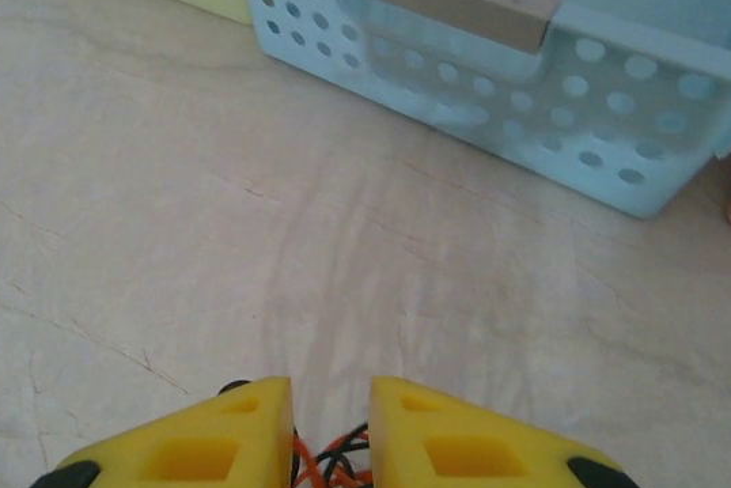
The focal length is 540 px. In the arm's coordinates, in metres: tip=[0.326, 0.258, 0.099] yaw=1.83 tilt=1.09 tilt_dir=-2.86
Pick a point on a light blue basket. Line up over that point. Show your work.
Light blue basket: at (637, 84)
Spot straight below the gripper: (344, 480)
Gap right in the picture ≈ 0.091 m
Gap up in the picture ≈ 0.092 m
Picture right, in the arm's axes = (cos(yaw), sin(yaw)) = (cos(1.83), sin(1.83)) = (-0.256, 0.967)
Picture up, in the arm's axes = (-sin(yaw), cos(yaw)) = (-0.967, -0.256)
Move = gap right × picture right + gap up × picture up = 0.091 × (-0.256, 0.967) + 0.092 × (-0.967, -0.256) = (-0.112, 0.064) m
Target = tip + move = (0.326, 0.258) + (-0.112, 0.064) = (0.214, 0.322) m
Distance to move = √((-0.112)² + 0.064²) = 0.129 m
Lined up already (within 0.02 m)? 0.129 ≥ 0.02, so no
